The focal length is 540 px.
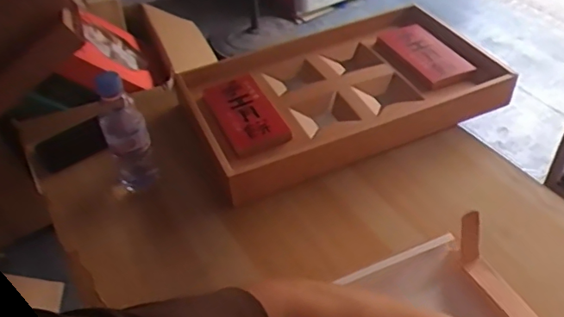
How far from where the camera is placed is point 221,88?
867 mm

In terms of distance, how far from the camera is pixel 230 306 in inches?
16.81

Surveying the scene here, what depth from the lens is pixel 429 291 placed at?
0.630 metres

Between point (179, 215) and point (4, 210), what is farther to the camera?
point (4, 210)

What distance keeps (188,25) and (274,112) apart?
922 millimetres

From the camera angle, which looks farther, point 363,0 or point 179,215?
point 363,0

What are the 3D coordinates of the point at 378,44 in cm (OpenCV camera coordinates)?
(17.1, -20.3, 95.2)

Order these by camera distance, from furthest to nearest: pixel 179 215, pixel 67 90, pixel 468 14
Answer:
pixel 468 14
pixel 67 90
pixel 179 215

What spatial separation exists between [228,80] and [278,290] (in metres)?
0.502

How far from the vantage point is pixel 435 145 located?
2.618ft

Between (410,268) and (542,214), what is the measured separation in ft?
0.638

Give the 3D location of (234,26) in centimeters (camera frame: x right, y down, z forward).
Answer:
(-24.7, -68.3, 276.1)

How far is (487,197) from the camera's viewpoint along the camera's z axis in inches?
28.04

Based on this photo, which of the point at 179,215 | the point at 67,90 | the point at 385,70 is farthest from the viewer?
the point at 67,90

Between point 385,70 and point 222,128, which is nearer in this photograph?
point 222,128

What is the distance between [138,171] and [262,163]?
0.636 feet

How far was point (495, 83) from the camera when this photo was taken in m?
0.828

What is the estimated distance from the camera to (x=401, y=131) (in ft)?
2.597

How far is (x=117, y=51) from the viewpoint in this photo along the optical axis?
1540mm

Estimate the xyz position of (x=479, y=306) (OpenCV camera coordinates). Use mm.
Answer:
(223, 167, 603)

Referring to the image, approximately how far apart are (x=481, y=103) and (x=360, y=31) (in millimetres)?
258

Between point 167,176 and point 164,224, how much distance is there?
4.56 inches

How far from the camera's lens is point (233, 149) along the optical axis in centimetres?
76.1
